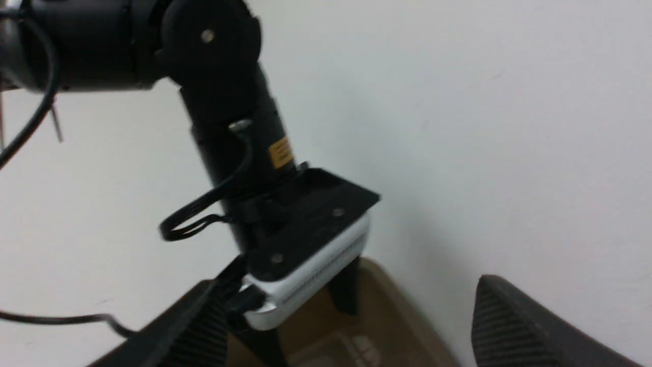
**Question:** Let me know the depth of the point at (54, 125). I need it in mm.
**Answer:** 651 millimeters

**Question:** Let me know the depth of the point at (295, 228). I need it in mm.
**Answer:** 254 millimeters

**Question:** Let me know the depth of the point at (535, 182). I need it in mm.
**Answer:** 306 millimeters

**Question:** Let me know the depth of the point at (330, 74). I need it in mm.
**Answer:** 507 millimeters

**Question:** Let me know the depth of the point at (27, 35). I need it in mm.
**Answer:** 229 millimeters

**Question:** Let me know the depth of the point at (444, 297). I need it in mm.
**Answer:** 423 millimeters

